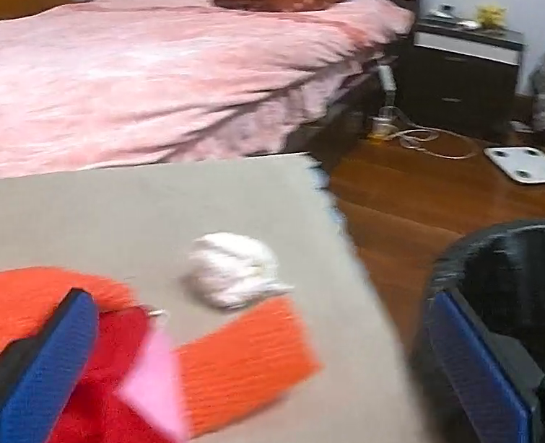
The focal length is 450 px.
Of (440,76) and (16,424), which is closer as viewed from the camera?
(16,424)

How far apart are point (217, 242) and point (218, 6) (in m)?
1.645

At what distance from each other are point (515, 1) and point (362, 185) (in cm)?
129.7

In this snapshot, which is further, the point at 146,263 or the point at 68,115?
the point at 68,115

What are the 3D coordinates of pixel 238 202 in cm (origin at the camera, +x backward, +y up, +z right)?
(-45.0, 1.9, -3.4)

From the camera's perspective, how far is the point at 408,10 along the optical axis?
196.4cm

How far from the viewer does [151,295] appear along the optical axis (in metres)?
0.335

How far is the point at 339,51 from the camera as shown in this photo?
4.266ft

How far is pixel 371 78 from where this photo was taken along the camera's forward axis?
1.609 meters

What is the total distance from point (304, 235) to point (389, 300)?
71.2cm

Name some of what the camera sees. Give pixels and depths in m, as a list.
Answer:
- white wad (232, 276): 0.312 m
- table (116, 208): 0.434 m

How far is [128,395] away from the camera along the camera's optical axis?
0.734ft

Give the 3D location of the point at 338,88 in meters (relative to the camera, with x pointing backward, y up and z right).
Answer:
(-1.421, 0.440, 0.223)

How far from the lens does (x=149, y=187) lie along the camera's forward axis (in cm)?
47.0

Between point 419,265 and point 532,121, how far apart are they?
1.173 meters

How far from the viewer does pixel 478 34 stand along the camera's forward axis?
1599mm

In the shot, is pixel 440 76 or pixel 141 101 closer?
pixel 141 101

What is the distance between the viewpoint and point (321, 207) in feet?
1.473
